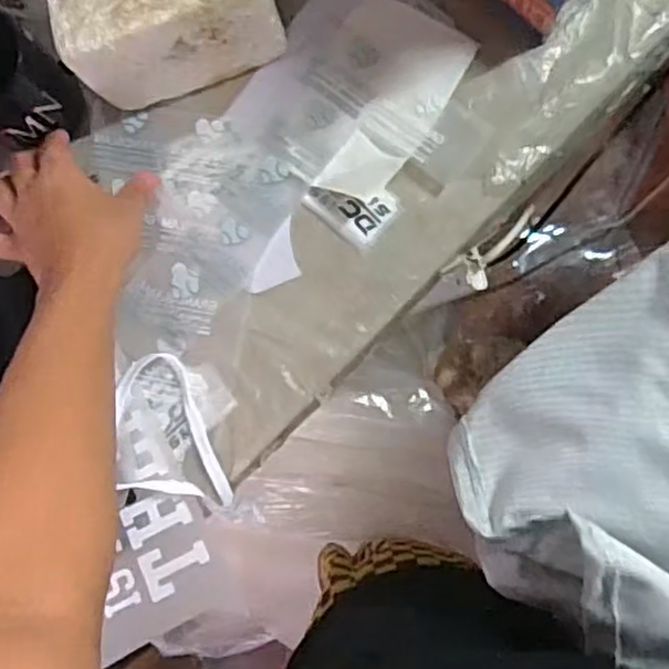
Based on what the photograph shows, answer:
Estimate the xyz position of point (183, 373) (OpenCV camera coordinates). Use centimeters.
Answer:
(-11.4, 2.9, 55.6)

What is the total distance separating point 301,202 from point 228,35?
0.418 ft

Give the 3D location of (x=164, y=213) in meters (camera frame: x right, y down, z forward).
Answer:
(-0.132, -0.093, 0.570)

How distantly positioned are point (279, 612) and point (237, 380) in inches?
16.76

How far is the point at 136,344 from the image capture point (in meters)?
0.562

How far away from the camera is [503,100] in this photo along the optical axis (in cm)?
54.6

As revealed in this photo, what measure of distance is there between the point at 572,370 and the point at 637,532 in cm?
9.3

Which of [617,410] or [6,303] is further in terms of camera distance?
[6,303]

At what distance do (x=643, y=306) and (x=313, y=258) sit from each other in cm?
23.6

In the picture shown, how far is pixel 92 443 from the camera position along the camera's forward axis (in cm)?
39.0

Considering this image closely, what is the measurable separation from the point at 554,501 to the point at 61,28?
1.362ft

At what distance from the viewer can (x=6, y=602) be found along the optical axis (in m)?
0.301

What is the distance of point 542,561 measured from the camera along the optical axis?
40.9 centimetres

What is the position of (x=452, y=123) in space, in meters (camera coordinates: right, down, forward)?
(0.086, -0.155, 0.547)

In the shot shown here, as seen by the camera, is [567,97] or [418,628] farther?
[567,97]

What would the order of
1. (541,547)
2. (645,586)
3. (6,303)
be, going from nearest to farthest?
(645,586) < (541,547) < (6,303)

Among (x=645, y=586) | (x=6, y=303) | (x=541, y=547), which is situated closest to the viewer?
(x=645, y=586)

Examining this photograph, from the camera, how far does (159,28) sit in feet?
1.552

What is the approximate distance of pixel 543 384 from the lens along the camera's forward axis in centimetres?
44.3

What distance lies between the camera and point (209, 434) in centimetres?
55.0

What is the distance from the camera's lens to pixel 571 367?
43.5 centimetres

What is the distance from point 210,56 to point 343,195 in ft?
0.452

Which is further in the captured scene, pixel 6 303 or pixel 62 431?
pixel 6 303
